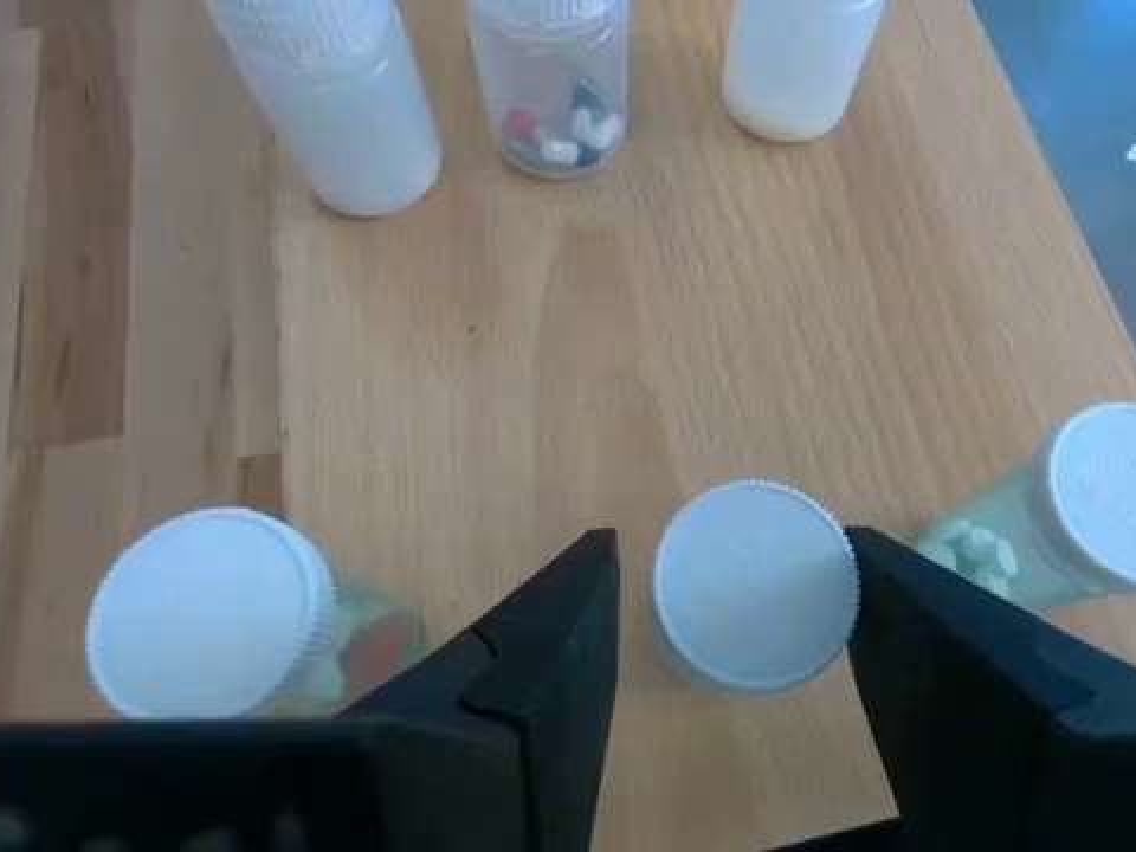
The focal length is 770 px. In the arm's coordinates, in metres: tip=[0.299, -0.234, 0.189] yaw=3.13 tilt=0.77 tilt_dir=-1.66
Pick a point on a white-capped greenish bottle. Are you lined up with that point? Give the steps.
White-capped greenish bottle: pixel (753, 583)
Spot straight below the gripper: (743, 557)
Gap right in the picture ≈ -0.001 m
Gap up in the picture ≈ -0.006 m
Picture right, in the arm's axes = (cos(yaw), sin(yaw)) = (cos(3.13), sin(3.13)) = (-1.000, 0.012)
Picture up, in the arm's axes = (-sin(yaw), cos(yaw)) = (-0.012, -1.000)
Move = gap right × picture right + gap up × picture up = -0.001 × (-1.000, 0.012) + (-0.006) × (-0.012, -1.000) = (0.001, 0.006) m
Goal = tip + move = (0.299, -0.234) + (0.001, 0.006) = (0.300, -0.228) m
Distance to move = √(0.001² + 0.006²) = 0.006 m
Lined up (within 0.02 m)? 0.006 < 0.02, so yes
